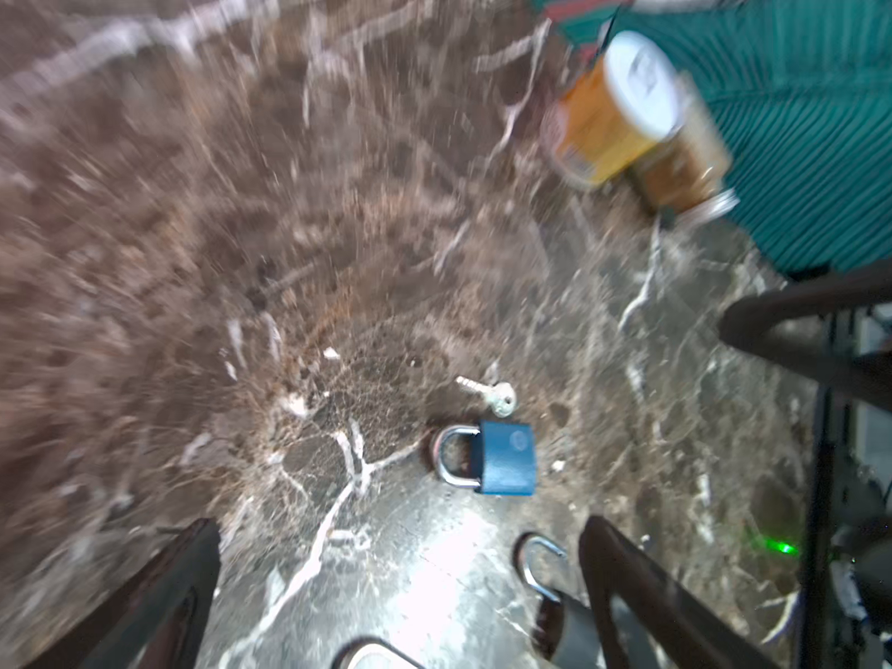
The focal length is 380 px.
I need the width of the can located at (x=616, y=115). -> 6.9 cm
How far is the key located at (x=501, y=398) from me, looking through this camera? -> 23.2 cm
